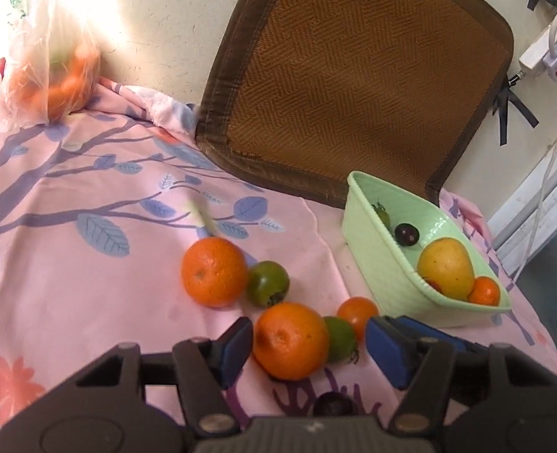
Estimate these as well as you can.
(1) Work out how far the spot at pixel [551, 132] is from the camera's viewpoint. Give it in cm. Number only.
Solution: 48.7
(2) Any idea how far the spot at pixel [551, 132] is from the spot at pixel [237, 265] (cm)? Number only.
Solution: 69.2
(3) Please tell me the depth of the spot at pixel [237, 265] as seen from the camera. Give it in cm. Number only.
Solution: 17.6
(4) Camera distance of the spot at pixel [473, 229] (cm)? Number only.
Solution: 55.6
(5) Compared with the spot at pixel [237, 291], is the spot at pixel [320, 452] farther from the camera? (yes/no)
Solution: no
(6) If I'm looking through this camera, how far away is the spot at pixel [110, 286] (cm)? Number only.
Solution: 16.2
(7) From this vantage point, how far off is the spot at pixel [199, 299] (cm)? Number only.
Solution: 17.4
